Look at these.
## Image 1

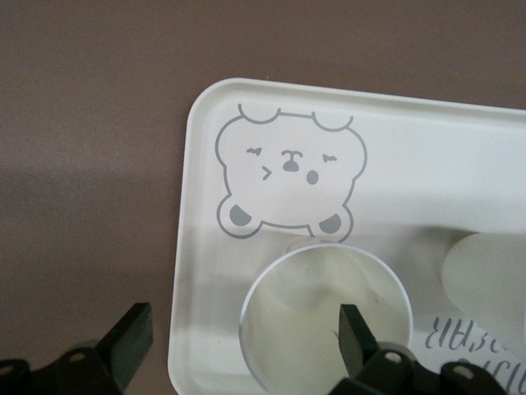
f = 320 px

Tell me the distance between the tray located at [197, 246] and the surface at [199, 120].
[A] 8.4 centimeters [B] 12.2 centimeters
[A] 8.4 centimeters
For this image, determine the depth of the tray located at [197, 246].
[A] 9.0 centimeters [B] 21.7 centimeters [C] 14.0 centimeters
[B] 21.7 centimeters
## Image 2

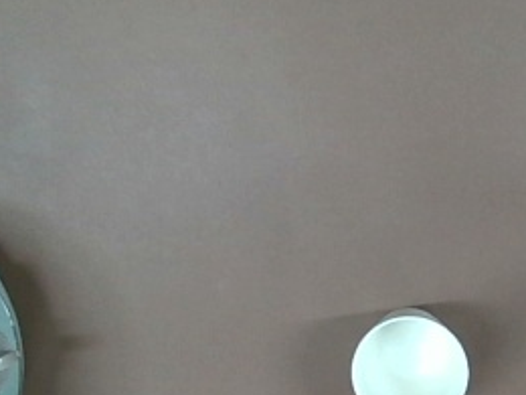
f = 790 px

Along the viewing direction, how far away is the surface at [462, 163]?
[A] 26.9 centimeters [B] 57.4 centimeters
[B] 57.4 centimeters
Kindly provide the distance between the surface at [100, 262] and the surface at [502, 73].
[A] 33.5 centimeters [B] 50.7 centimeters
[A] 33.5 centimeters
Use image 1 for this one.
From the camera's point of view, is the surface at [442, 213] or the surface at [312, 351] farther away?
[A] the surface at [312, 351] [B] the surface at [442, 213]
[B] the surface at [442, 213]
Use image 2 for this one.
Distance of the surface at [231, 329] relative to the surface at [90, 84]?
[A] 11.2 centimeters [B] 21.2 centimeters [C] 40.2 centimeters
[B] 21.2 centimeters
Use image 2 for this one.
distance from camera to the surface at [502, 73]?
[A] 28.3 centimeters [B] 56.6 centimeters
[B] 56.6 centimeters
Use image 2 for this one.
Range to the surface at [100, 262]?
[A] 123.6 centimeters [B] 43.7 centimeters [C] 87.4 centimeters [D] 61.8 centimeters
[D] 61.8 centimeters
